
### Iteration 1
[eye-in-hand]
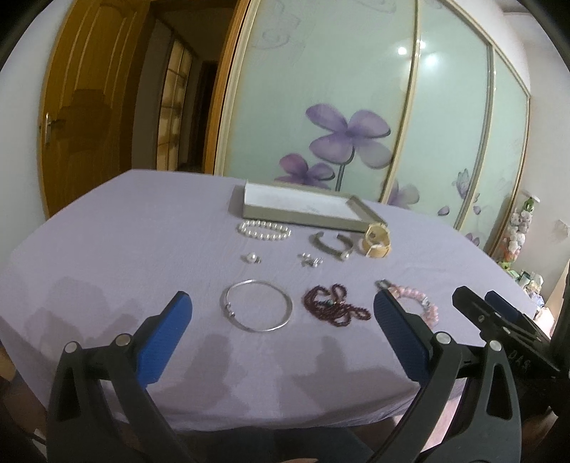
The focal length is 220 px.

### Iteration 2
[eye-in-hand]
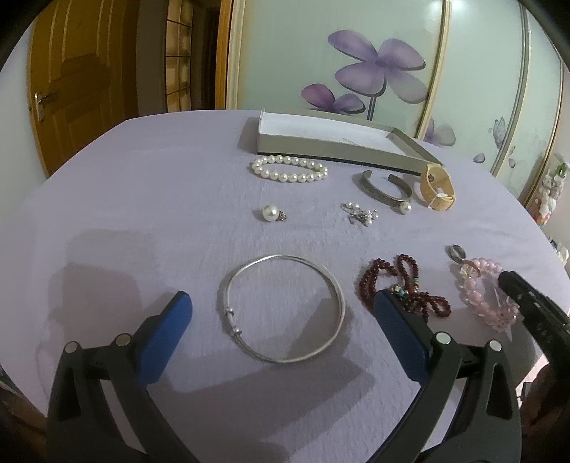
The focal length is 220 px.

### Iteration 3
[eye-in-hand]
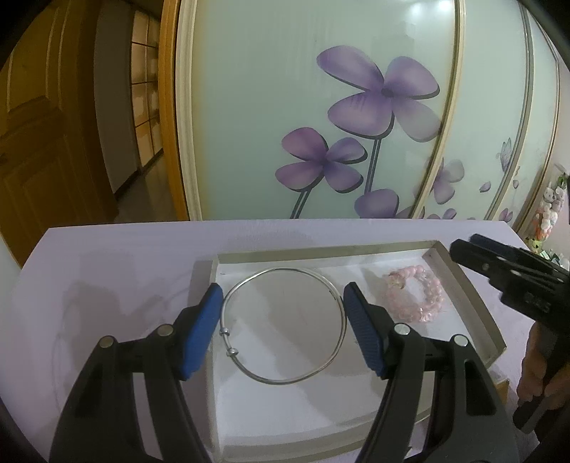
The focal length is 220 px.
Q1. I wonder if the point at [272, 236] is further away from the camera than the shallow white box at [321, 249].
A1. yes

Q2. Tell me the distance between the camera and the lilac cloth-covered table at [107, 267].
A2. around 0.203 meters

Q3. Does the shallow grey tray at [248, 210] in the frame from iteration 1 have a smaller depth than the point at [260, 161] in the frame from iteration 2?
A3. no

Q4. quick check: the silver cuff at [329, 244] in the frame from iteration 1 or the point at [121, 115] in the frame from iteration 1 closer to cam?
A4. the silver cuff at [329, 244] in the frame from iteration 1

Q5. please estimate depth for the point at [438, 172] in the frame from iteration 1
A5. around 1.046 meters

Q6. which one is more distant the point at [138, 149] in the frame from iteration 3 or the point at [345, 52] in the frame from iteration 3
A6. the point at [138, 149] in the frame from iteration 3

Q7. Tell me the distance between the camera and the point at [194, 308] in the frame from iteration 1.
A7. around 0.188 meters

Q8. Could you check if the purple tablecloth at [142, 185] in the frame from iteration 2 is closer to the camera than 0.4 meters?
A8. yes

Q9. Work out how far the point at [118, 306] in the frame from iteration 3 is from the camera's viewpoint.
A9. around 0.170 meters

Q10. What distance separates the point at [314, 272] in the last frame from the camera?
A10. around 0.230 meters

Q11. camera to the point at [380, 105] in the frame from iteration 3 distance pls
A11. around 0.503 meters

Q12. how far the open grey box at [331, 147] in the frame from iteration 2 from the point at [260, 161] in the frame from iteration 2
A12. around 0.091 meters

